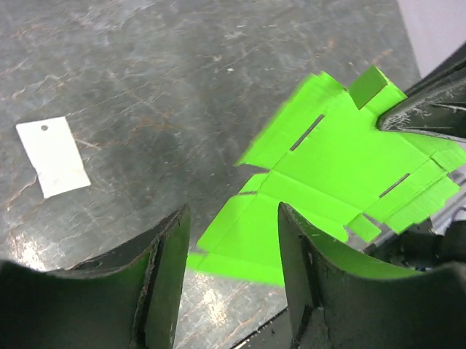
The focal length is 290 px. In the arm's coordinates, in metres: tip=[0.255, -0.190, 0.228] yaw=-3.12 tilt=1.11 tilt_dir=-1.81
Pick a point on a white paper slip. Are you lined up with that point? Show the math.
White paper slip: at (47, 139)
Going straight down, the gripper lands at: (152, 220)
Offset right in the image ≈ -0.111 m
Offset up in the image ≈ 0.081 m
Image right, in the arm's axes = (cos(yaw), sin(yaw)) = (cos(-3.12), sin(-3.12)) = (-1.000, -0.022)
Image up, in the arm's axes = (-sin(yaw), cos(yaw)) = (0.022, -1.000)
Move = offset right × image right + offset up × image up = -0.111 × (-1.000, -0.022) + 0.081 × (0.022, -1.000) = (0.113, -0.079) m
Goal = tip + move = (0.255, -0.190) + (0.113, -0.079) = (0.368, -0.269) m
Distance to move = √(0.113² + (-0.079)²) = 0.138 m
Lined up (within 0.02 m)? 0.138 ≥ 0.02, so no
